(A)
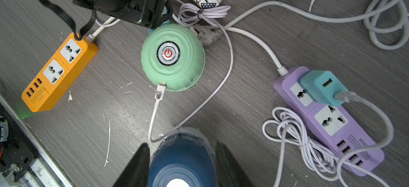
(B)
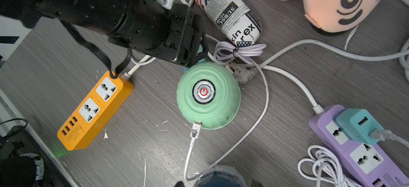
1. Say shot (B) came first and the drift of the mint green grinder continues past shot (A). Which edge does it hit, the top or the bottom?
the top
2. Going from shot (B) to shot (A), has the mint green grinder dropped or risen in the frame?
risen
